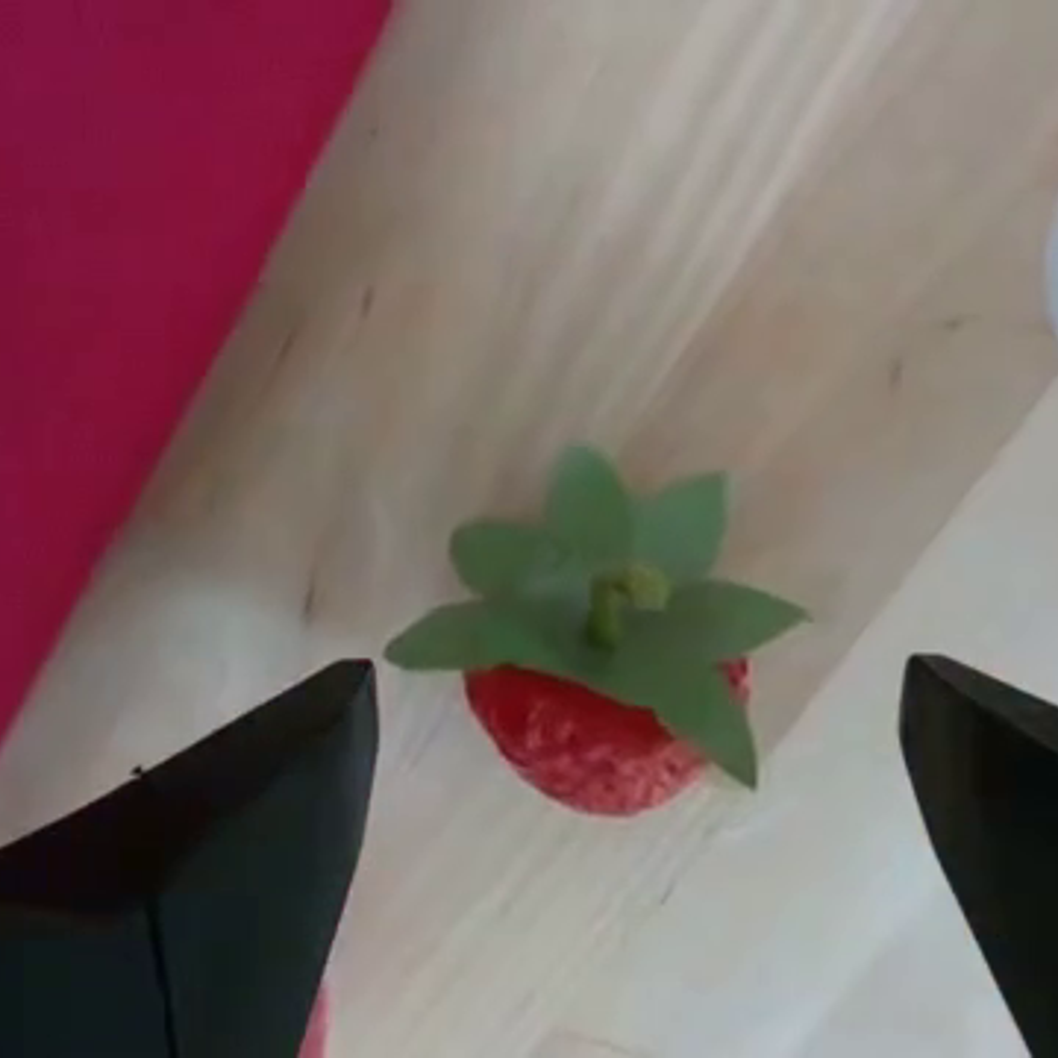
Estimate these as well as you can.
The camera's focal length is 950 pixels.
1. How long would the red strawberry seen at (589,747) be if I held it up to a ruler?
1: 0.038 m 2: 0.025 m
2: 0.025 m
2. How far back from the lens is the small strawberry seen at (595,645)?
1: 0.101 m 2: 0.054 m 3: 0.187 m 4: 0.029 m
1: 0.101 m
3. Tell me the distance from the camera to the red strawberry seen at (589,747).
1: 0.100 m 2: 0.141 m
1: 0.100 m
